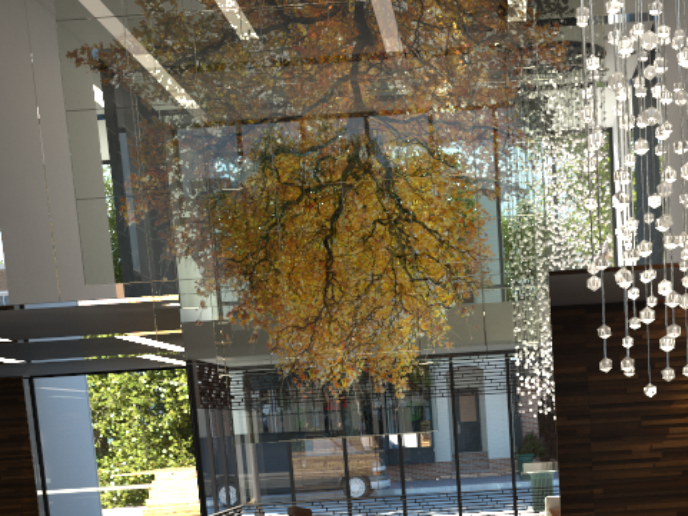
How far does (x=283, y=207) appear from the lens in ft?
29.4

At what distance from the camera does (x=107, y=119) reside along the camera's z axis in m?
9.15

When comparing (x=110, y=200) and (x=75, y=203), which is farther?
(x=75, y=203)

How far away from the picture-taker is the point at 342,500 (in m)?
9.56

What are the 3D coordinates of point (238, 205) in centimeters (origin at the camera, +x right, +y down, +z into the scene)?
(-70, -32, 898)

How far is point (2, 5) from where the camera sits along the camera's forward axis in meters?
10.3

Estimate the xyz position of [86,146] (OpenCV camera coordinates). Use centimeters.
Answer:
(-170, -68, 915)

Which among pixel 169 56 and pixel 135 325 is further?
pixel 135 325

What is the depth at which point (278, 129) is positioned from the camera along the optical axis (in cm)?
901

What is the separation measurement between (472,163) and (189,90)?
6.38 ft

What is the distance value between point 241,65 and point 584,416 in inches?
203

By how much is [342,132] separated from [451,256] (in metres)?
1.08

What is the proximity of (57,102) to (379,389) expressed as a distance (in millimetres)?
3345

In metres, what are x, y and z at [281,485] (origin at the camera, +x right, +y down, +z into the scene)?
(-0.51, 1.71, 9.63)

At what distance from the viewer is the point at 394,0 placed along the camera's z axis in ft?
29.6

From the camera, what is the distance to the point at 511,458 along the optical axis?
31.0 feet

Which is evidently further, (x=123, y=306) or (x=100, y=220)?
(x=123, y=306)

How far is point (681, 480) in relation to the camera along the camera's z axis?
12085 millimetres

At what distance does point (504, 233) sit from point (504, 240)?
1.8 inches

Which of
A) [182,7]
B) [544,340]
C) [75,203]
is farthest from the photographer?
[75,203]

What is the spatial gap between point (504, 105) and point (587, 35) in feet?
2.30

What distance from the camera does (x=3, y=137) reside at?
10.2m

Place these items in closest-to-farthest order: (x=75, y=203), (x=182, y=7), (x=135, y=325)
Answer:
1. (x=182, y=7)
2. (x=75, y=203)
3. (x=135, y=325)
